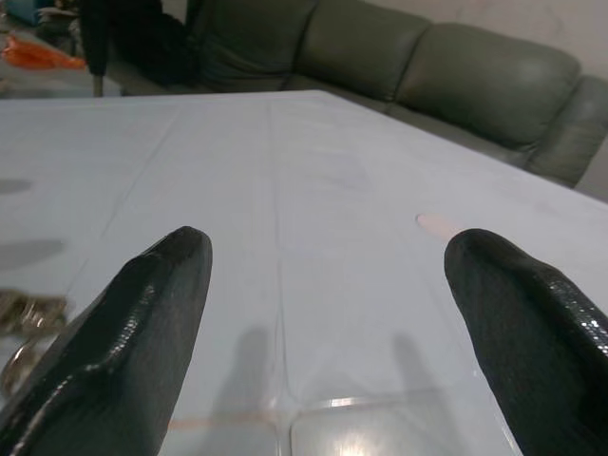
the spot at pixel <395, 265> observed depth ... 11.7 in
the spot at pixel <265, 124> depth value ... 20.8 in
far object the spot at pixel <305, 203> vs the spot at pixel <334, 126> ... The spot at pixel <334, 126>
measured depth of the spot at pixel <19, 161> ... 11.3 in
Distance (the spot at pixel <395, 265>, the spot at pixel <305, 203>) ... 4.0 in
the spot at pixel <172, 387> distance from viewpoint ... 2.9 in
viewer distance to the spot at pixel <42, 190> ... 10.3 in
